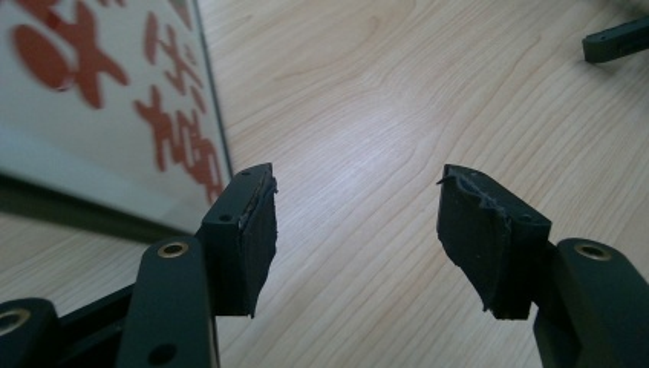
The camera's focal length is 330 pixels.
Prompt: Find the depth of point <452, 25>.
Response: The z-distance from the camera to point <452, 25> is 0.26m.

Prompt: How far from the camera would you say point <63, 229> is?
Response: The range from the camera to point <63, 229> is 0.17m.

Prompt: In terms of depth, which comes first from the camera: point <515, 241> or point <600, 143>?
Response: Of point <515, 241> and point <600, 143>, the camera is closer to point <515, 241>.

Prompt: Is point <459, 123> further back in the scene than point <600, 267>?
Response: Yes.

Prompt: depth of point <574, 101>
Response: The depth of point <574, 101> is 0.24m.

